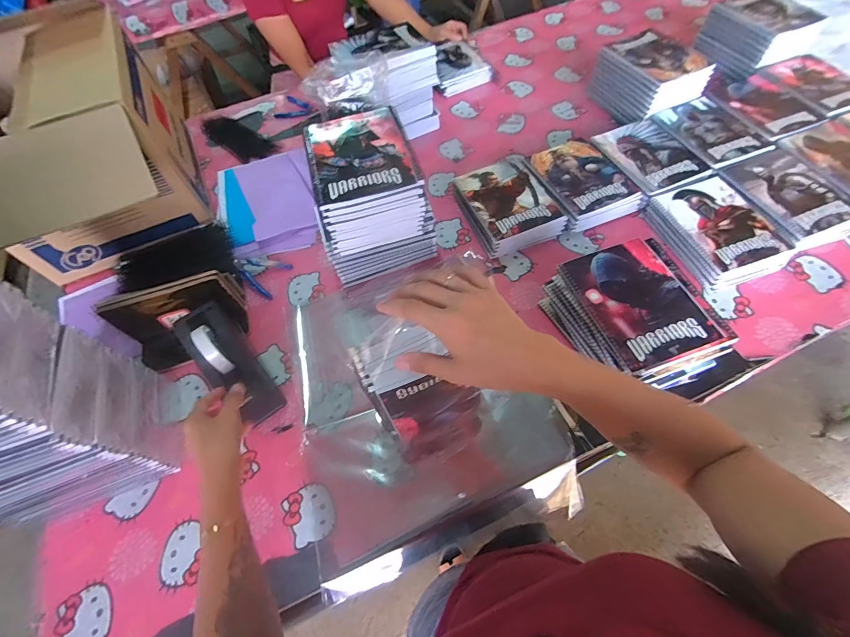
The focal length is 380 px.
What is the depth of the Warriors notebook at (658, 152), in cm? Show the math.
Edges: (592, 138), (709, 172)
True size ≈ 25.8 cm
Size in pixels = √((709 − 592)² + (172 − 138)²) = 122 px
Depth = focal length × true size ÷ size in pixels = 380 × 25.8 ÷ 122 = 80.4 cm
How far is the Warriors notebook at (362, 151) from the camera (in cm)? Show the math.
Edges: (309, 168), (409, 144)
True size ≈ 16.3 cm
Size in pixels = √((409 − 309)² + (168 − 144)²) = 103 px
Depth = focal length × true size ÷ size in pixels = 380 × 16.3 ÷ 103 = 60.1 cm
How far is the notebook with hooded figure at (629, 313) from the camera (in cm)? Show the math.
Edges: (603, 249), (673, 359)
True size ≈ 19.3 cm
Size in pixels = √((673 − 603)² + (359 − 249)²) = 130 px
Depth = focal length × true size ÷ size in pixels = 380 × 19.3 ÷ 130 = 56.4 cm
